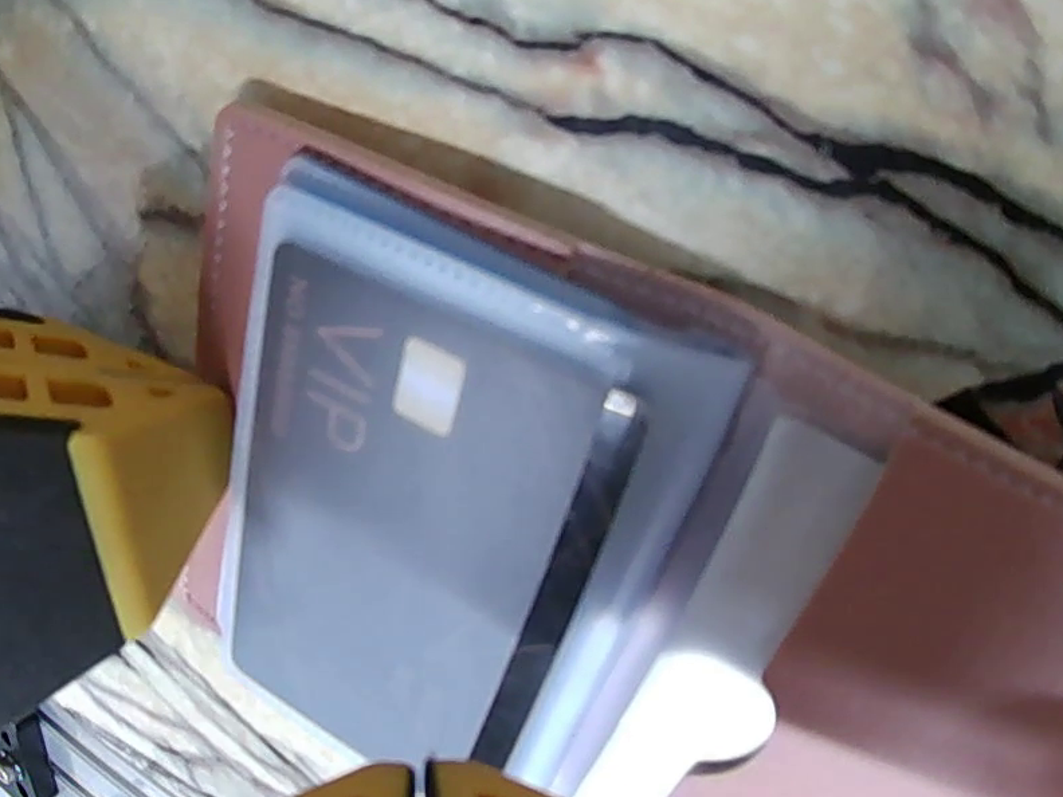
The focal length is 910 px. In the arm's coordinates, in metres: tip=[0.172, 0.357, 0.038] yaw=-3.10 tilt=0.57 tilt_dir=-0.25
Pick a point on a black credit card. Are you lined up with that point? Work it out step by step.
Black credit card: at (406, 495)
Going straight down, the gripper lands at: (548, 606)
Gap right in the picture ≈ -0.022 m
Gap up in the picture ≈ 0.011 m
Picture right, in the arm's axes = (cos(yaw), sin(yaw)) = (cos(-3.10), sin(-3.10)) = (-0.999, -0.042)
Picture up, in the arm's axes = (-sin(yaw), cos(yaw)) = (0.042, -0.999)
Move = gap right * picture right + gap up * picture up = -0.022 * (-0.999, -0.042) + 0.011 * (0.042, -0.999) = (0.022, -0.010) m
Goal = tip + move = (0.172, 0.357) + (0.022, -0.010) = (0.194, 0.347) m
Distance to move = sqrt(0.022^2 + (-0.010)^2) = 0.024 m
Lined up (within 0.02 m)? 0.024 >= 0.02, so no
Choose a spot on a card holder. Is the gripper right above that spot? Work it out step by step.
Card holder: at (996, 656)
Going straight down, the gripper lands at: (548, 606)
Gap right in the picture ≈ 0.057 m
Gap up in the picture ≈ 0.008 m (as if seen from straight overhead; perspective puts the point's pixel below the landing spot)
Picture right, in the arm's axes = (cos(yaw), sin(yaw)) = (cos(-3.10), sin(-3.10)) = (-0.999, -0.042)
Picture up, in the arm's axes = (-sin(yaw), cos(yaw)) = (0.042, -0.999)
Move = gap right * picture right + gap up * picture up = 0.057 * (-0.999, -0.042) + 0.008 * (0.042, -0.999) = (-0.057, -0.010) m
Goal = tip + move = (0.172, 0.357) + (-0.057, -0.010) = (0.115, 0.347) m
Distance to move = sqrt((-0.057)^2 + (-0.010)^2) = 0.058 m
Lined up (within 0.02 m)? 0.058 >= 0.02, so no
